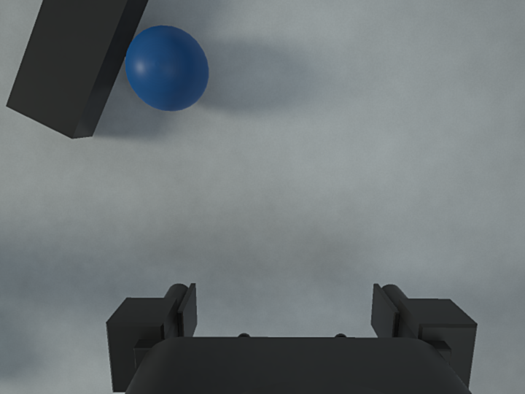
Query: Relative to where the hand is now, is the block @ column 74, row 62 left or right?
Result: left
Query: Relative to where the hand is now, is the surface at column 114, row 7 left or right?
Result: left
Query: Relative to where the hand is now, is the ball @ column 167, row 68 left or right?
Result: left
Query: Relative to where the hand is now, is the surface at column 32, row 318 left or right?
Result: left
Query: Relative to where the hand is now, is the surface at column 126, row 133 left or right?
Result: left
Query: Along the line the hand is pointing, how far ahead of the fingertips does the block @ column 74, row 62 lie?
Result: approx. 1.8 centimetres
